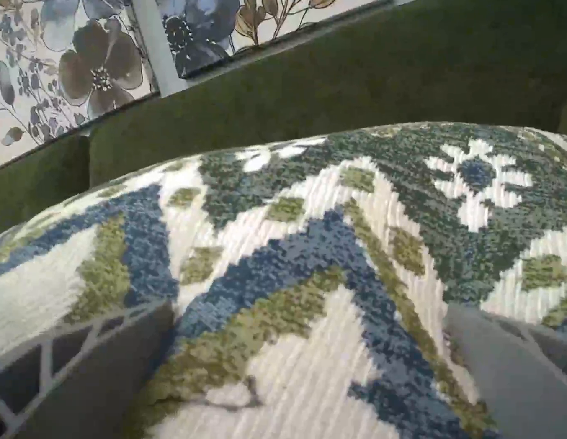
farthest of pixel (137,6) and pixel (7,215) = pixel (137,6)
pixel (129,125) depth (from camera) = 83.5 centimetres
pixel (155,92) z distance from camera = 117.9 centimetres
deeper of pixel (167,33) and pixel (19,175) = pixel (167,33)
viewer distance to pixel (548,69) = 53.1 centimetres
est. distance pixel (19,175) to pixel (129,125) = 32.3 centimetres
